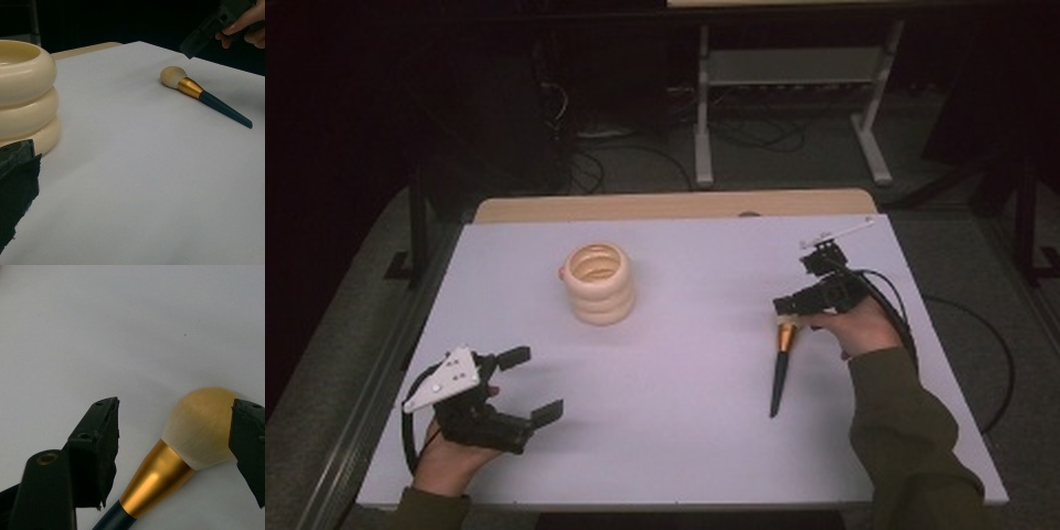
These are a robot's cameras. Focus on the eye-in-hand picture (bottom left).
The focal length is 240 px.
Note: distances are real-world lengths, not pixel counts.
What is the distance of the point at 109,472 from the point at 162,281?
7.07 inches

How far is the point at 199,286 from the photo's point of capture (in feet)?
0.646

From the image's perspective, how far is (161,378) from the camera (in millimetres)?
181

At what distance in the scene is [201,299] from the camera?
0.193m

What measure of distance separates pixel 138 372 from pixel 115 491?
3.49 inches

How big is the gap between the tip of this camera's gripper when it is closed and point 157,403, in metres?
0.065

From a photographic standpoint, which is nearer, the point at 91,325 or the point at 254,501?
the point at 254,501

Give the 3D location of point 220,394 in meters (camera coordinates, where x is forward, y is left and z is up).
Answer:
(0.142, -0.053, 0.002)

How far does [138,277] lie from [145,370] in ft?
0.298

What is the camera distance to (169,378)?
18.0cm

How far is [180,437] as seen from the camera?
0.142 m

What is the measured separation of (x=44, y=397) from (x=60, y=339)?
0.053 metres

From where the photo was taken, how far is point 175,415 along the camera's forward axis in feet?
0.492

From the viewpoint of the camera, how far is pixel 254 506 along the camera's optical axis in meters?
0.142

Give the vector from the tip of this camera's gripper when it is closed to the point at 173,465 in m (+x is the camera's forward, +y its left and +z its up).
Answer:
(0.031, -0.007, -0.034)

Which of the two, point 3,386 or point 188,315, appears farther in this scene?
point 3,386

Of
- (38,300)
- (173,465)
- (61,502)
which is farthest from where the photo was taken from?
(38,300)

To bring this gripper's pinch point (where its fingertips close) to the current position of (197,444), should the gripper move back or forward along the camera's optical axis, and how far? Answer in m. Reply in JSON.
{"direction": "forward", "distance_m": 0.025}

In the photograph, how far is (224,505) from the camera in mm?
147

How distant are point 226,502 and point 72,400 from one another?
5.27 inches

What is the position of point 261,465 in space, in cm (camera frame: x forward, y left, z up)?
(7.2, -4.0, -2.1)

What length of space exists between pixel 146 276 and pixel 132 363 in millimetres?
85

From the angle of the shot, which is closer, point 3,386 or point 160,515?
point 160,515

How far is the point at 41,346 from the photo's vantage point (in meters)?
0.218

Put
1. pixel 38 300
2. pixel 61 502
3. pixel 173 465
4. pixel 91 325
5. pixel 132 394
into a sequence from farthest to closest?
pixel 38 300, pixel 91 325, pixel 132 394, pixel 173 465, pixel 61 502

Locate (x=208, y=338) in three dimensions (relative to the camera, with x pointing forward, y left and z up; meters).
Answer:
(0.181, -0.059, 0.046)

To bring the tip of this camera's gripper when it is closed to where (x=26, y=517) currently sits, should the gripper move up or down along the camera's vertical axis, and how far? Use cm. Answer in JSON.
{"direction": "down", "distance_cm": 1.8}
